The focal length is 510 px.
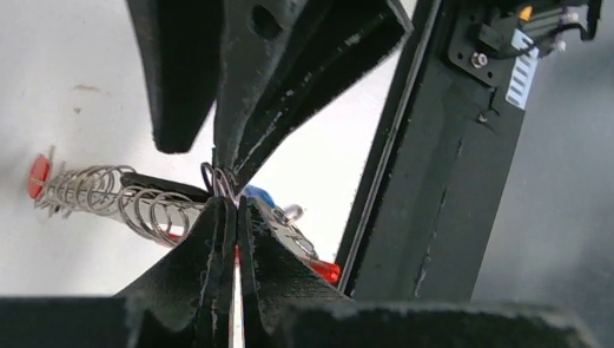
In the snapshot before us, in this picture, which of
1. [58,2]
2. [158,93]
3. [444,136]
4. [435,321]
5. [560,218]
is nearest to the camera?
[435,321]

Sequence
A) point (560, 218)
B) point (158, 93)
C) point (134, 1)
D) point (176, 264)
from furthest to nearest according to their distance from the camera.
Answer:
point (560, 218) → point (158, 93) → point (134, 1) → point (176, 264)

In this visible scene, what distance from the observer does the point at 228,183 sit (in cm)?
15.8

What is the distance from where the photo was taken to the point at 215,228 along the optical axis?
0.371ft

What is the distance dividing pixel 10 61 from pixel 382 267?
337 mm

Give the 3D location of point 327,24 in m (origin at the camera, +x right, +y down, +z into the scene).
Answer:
(0.005, -0.041, 0.141)

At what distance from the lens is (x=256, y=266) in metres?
0.092

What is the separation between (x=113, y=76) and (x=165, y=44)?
0.224 meters

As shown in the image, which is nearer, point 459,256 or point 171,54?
point 171,54

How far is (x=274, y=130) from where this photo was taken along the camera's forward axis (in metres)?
0.161

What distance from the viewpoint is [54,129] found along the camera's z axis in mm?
326

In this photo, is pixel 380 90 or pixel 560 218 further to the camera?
pixel 560 218

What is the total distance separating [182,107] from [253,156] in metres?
0.030

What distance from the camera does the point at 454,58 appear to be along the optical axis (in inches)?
19.15

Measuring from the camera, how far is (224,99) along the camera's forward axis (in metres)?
0.138

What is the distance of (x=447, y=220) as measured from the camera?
49.5 centimetres

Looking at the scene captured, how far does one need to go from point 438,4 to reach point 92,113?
1.087 feet

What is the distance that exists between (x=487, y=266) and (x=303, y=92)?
1.375 feet

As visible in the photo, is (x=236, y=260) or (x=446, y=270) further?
(x=446, y=270)

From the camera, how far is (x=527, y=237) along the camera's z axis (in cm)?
54.8

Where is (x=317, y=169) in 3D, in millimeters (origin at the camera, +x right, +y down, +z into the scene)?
(7, -4, 427)

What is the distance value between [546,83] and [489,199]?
0.143 meters

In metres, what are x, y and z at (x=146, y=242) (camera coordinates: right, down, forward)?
(-0.116, 0.049, 0.360)
